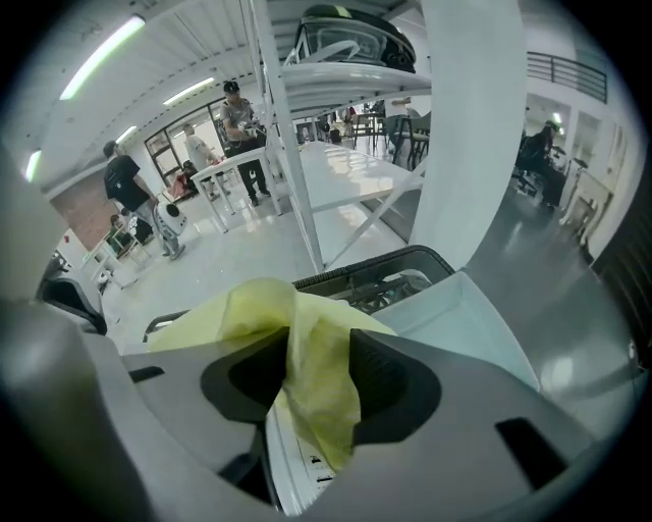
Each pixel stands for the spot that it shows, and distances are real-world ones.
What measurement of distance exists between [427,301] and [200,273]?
1738 mm

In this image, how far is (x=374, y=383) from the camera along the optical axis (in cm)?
6.6

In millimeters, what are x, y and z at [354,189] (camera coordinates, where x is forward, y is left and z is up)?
(577, -125, 262)

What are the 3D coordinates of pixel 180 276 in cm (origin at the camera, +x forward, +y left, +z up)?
(128.4, 151.5, -23.5)

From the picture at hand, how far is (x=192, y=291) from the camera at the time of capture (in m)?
1.130

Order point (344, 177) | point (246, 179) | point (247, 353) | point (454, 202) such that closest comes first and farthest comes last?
point (247, 353) < point (454, 202) < point (344, 177) < point (246, 179)

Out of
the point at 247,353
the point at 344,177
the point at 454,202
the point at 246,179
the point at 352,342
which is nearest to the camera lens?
the point at 247,353

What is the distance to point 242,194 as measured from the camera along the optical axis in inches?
100.22

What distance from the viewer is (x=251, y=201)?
225.3cm

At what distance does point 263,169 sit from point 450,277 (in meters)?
1.767

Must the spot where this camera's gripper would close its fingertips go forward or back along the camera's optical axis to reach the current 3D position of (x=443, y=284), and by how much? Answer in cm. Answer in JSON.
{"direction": "forward", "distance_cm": 6.2}

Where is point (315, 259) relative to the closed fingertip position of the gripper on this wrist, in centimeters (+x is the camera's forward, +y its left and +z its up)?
(50.8, 2.2, 3.5)

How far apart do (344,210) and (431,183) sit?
0.891m

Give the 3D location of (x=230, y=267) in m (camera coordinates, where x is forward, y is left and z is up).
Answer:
(1.266, 0.831, -0.116)

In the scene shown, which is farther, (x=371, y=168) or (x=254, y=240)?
(x=254, y=240)

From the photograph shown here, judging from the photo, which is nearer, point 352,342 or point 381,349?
point 381,349

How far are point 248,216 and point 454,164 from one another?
6.918ft

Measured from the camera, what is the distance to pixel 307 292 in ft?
0.813

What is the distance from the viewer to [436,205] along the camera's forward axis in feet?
1.511

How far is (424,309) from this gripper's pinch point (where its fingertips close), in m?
0.147

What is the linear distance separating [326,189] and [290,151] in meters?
0.287

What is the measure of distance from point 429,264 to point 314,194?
49.0 cm

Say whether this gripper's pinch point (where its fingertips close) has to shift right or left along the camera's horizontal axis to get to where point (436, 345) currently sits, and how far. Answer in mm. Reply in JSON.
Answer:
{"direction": "right", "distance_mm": 149}

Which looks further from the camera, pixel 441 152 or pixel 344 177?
pixel 344 177

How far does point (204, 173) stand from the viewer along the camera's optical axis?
48.54 inches

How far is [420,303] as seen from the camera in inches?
6.41

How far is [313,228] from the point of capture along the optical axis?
1.687 feet
